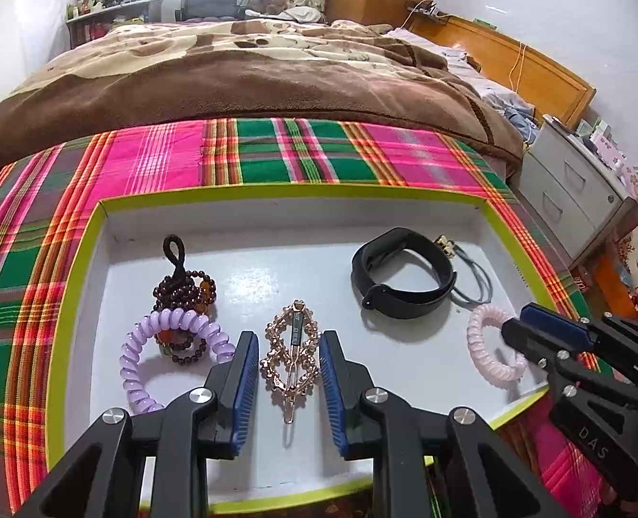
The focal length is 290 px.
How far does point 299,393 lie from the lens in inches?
4.84

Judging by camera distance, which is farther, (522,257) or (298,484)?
(522,257)

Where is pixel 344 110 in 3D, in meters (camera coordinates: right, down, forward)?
(0.062, -0.319, 0.575)

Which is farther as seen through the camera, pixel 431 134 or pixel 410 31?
pixel 410 31

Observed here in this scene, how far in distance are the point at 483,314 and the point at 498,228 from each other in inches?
3.09

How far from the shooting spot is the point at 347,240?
0.188 metres

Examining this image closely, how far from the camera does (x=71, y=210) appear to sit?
0.530ft

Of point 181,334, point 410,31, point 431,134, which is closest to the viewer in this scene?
point 181,334

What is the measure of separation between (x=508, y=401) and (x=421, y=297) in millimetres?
93

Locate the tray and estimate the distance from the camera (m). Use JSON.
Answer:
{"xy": [390, 217], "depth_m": 0.198}

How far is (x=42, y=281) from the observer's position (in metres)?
0.122

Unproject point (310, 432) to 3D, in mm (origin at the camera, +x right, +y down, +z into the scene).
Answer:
(-2, 76, 113)

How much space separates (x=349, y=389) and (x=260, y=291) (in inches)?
3.42

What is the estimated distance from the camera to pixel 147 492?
0.248 ft

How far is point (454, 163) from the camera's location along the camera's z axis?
311mm

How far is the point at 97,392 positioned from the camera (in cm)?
9.8

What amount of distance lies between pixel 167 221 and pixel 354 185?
0.115m

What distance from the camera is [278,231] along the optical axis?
18.0 centimetres
